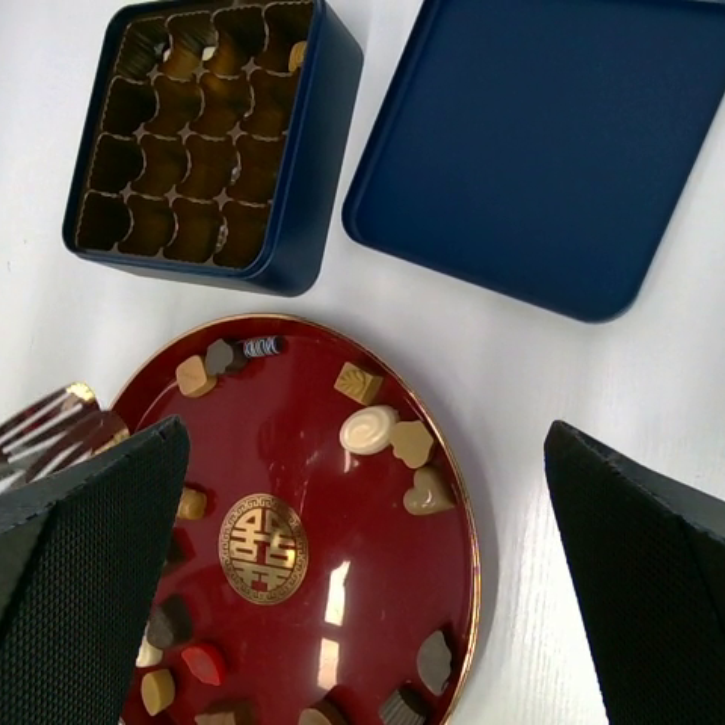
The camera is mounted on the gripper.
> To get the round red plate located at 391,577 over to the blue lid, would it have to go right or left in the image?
right
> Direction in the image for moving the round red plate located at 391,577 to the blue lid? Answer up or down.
up
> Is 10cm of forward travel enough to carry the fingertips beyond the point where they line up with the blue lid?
no
